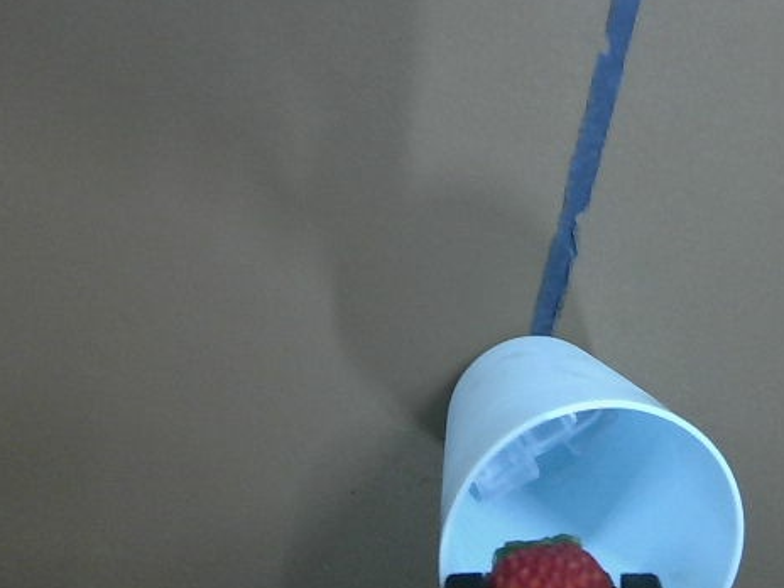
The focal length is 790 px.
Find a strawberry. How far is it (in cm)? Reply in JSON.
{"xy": [555, 566], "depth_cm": 15.4}
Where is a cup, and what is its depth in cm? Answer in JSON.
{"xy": [558, 446], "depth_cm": 26.9}
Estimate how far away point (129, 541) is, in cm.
25.9
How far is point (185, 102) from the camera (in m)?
0.242
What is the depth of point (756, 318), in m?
0.282
